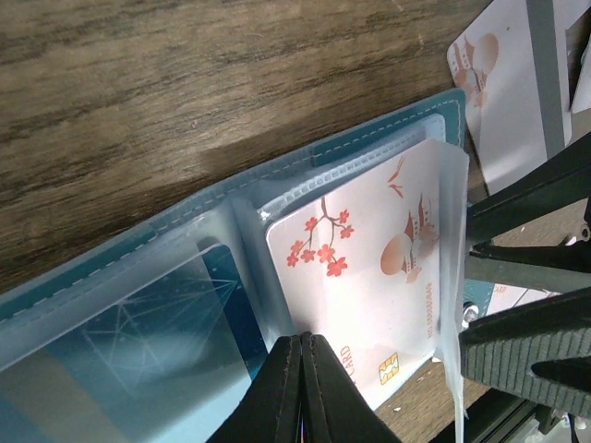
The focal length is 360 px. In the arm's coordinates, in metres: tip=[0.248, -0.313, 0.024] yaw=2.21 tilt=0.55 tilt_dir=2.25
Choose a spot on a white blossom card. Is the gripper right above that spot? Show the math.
White blossom card: at (370, 277)
Where the gripper would land: (270, 319)
Error right in the image ≈ 0.019 m
Error up in the image ≈ 0.021 m
Image right, in the arm's axes = (cos(yaw), sin(yaw)) = (cos(2.21), sin(2.21)) = (-0.597, 0.803)
Image up, in the arm's axes = (-sin(yaw), cos(yaw)) = (-0.803, -0.597)
Move = error right × image right + error up × image up = 0.019 × (-0.597, 0.803) + 0.021 × (-0.803, -0.597) = (-0.028, 0.003) m
Target = tip + move = (0.248, -0.313) + (-0.028, 0.003) = (0.220, -0.310) m
Length of the move = √((-0.028)² + 0.003²) = 0.028 m
Lined up (within 0.02 m)? 0.028 ≥ 0.02, so no
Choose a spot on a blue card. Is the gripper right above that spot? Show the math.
Blue card: at (223, 313)
Where the gripper would land: (270, 319)
Error right in the image ≈ -0.017 m
Error up in the image ≈ 0.016 m
Image right, in the arm's axes = (cos(yaw), sin(yaw)) = (cos(2.21), sin(2.21)) = (-0.597, 0.803)
Image up, in the arm's axes = (-sin(yaw), cos(yaw)) = (-0.803, -0.597)
Move = error right × image right + error up × image up = -0.017 × (-0.597, 0.803) + 0.016 × (-0.803, -0.597) = (-0.003, -0.023) m
Target = tip + move = (0.248, -0.313) + (-0.003, -0.023) = (0.245, -0.336) m
Length of the move = √((-0.003)² + (-0.023)²) = 0.023 m
Lined up (within 0.02 m)? 0.023 ≥ 0.02, so no
